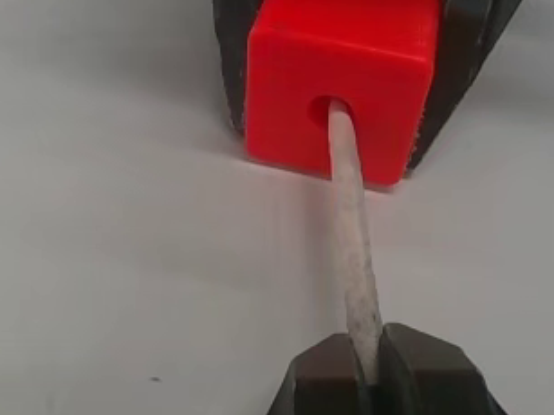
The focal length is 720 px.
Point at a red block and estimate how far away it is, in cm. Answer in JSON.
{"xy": [343, 31], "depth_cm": 11.1}
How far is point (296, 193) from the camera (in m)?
0.130
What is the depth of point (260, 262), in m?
0.121
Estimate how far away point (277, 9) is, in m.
0.113
